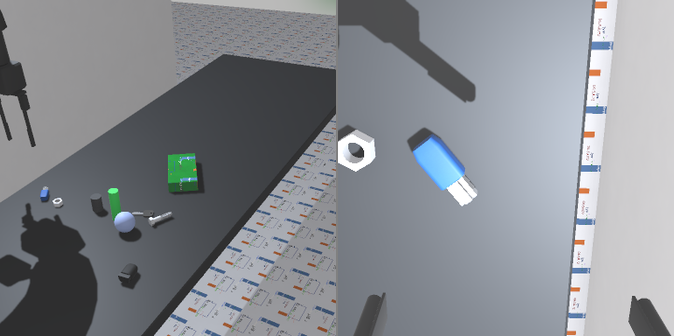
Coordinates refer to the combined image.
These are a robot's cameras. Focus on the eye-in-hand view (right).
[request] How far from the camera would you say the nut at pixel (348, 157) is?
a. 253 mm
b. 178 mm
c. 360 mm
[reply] a
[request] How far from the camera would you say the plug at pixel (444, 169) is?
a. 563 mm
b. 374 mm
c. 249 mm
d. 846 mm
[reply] c
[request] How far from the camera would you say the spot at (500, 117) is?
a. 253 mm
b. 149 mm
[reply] a
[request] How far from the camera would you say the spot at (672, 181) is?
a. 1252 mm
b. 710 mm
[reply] b
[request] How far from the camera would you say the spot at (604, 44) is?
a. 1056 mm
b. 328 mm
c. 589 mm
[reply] a
